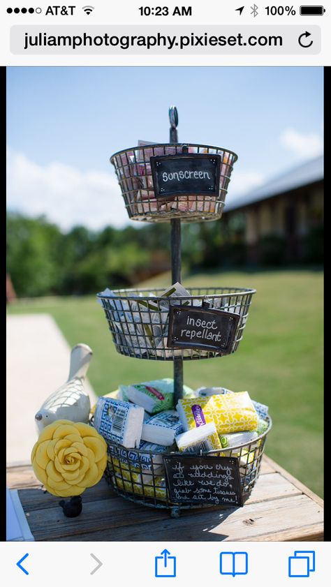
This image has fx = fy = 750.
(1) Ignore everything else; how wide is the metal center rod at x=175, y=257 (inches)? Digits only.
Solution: 0.5
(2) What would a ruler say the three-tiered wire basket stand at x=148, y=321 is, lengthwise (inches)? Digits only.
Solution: 22.9
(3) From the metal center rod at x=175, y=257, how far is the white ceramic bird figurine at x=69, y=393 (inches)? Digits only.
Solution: 10.5
